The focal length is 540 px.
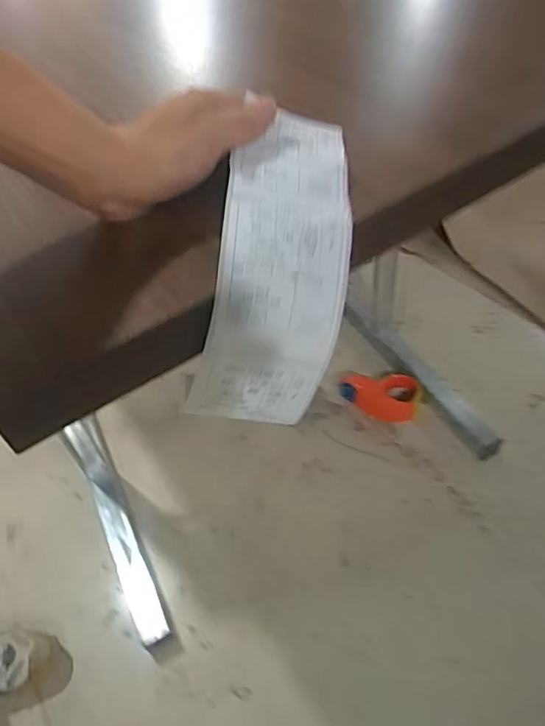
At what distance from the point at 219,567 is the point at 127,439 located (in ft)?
1.294

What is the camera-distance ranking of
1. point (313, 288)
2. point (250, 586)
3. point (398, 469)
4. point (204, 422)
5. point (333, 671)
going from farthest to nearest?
point (204, 422)
point (398, 469)
point (250, 586)
point (333, 671)
point (313, 288)

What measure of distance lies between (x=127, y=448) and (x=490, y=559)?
795 mm

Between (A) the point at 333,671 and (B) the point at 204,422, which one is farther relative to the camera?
(B) the point at 204,422

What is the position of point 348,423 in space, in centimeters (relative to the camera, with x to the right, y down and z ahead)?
(17.1, 13.6, 121.9)

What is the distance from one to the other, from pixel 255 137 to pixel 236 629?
0.855 meters

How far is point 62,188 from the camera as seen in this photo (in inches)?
13.57

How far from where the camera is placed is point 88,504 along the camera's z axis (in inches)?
45.95

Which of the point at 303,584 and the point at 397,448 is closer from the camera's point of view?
the point at 303,584

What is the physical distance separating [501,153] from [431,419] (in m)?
0.904

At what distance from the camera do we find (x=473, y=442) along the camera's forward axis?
1138 mm

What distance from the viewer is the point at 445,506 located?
1.077 meters

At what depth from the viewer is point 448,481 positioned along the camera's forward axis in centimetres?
111.4

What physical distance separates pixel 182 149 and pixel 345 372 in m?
0.991

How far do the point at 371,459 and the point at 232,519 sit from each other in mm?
317

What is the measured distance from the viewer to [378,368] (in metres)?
1.298

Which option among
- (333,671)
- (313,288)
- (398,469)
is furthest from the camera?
(398,469)

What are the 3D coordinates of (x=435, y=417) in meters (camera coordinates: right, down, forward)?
(0.369, 0.124, 1.230)

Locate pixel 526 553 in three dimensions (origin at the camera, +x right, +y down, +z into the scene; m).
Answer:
(0.470, 0.353, 1.009)

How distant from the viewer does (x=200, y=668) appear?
928 mm

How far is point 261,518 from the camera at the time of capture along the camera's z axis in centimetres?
110.1

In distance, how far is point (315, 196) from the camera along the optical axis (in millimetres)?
357

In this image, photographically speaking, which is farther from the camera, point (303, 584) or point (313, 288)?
point (303, 584)
